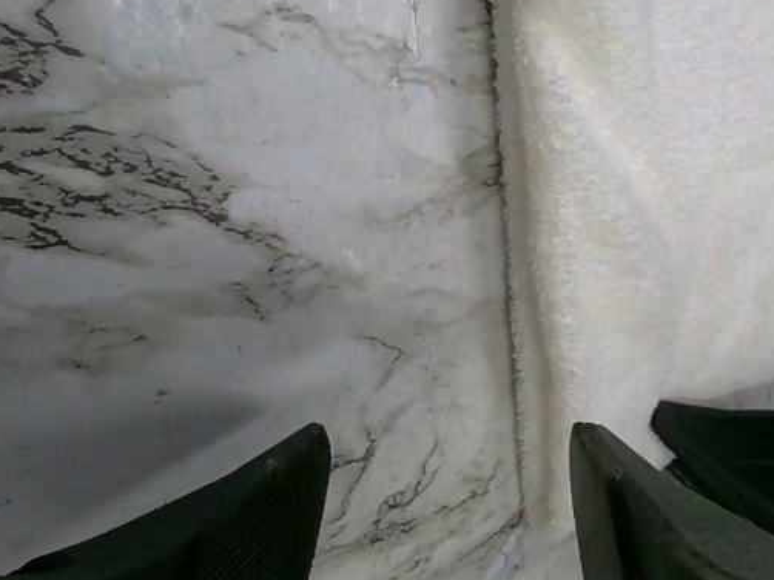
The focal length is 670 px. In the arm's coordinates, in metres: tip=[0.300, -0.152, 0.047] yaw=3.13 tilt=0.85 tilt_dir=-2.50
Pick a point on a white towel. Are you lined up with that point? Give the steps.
White towel: at (654, 64)
Spot straight below the gripper: (356, 384)
Gap right in the image: about 0.093 m
Gap up in the image: about 0.077 m
Image right, in the arm's axes = (cos(yaw), sin(yaw)) = (cos(3.13), sin(3.13)) = (-1.000, 0.012)
Image up, in the arm's axes = (-sin(yaw), cos(yaw)) = (-0.012, -1.000)
Move = gap right * image right + gap up * image up = 0.093 * (-1.000, 0.012) + 0.077 * (-0.012, -1.000) = (-0.094, -0.076) m
Target = tip + move = (0.300, -0.152) + (-0.094, -0.076) = (0.206, -0.228) m
Distance to move = sqrt((-0.094)^2 + (-0.076)^2) = 0.121 m
Lined up (within 0.02 m)? 0.121 >= 0.02, so no
